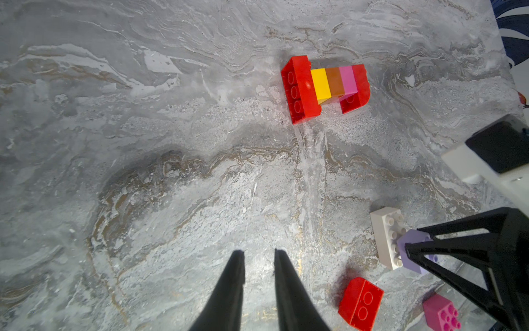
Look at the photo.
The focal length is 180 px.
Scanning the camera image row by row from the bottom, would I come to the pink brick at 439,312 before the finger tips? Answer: Yes.
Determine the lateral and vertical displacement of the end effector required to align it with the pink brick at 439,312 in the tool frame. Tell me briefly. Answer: It's 239 mm to the right and 196 mm down.
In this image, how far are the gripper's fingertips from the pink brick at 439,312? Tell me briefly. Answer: 316 mm away.
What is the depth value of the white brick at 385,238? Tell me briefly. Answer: That's 235 mm.
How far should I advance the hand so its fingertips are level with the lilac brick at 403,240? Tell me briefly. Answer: Approximately 97 mm.
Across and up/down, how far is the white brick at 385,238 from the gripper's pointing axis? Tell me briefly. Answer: Go 159 mm to the right and 104 mm down.
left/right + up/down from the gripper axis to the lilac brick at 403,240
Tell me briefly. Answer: Shift 176 mm to the right and 100 mm down.
